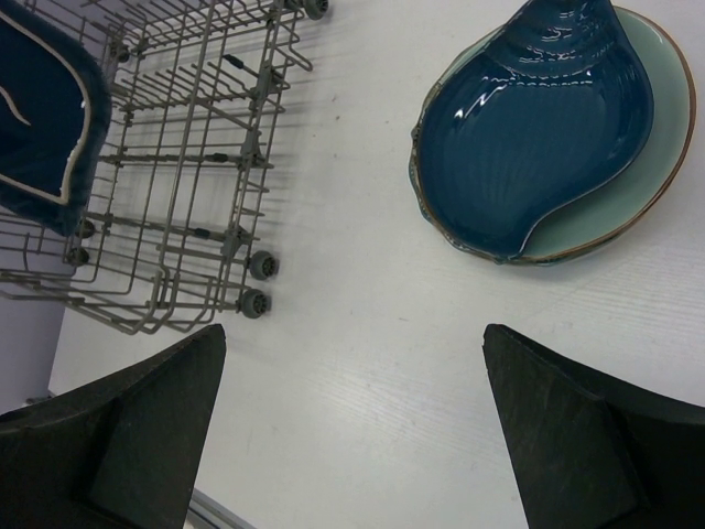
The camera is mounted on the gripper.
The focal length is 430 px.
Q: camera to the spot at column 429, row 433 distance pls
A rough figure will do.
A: 0.40 meters
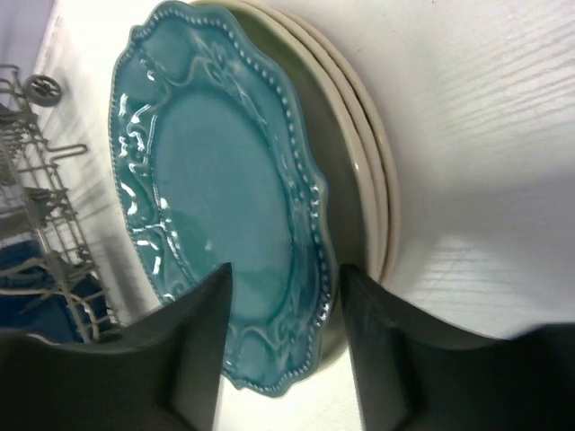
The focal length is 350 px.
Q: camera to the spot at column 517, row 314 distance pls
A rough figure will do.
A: 0.14 meters
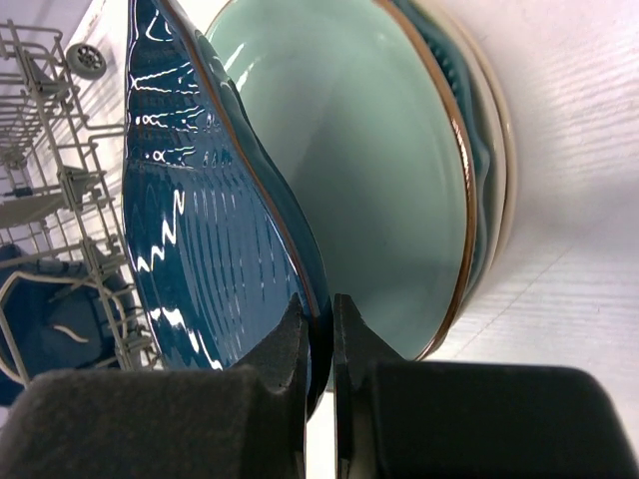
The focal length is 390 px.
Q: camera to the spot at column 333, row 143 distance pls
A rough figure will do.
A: 0.18 meters
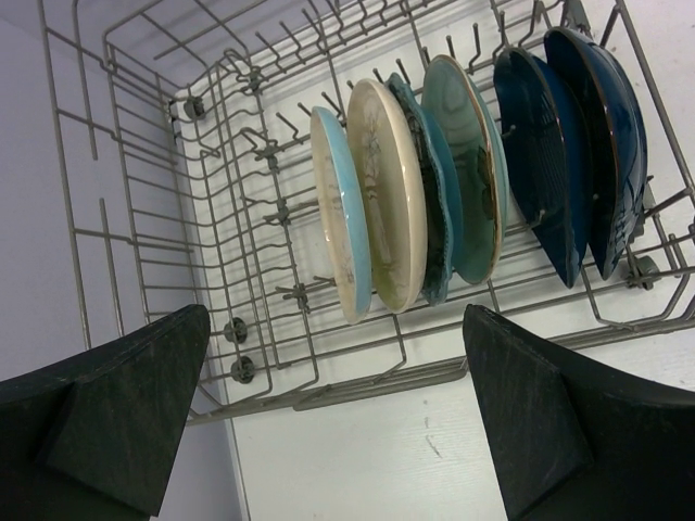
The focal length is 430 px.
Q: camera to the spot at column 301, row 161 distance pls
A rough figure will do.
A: 0.54 meters
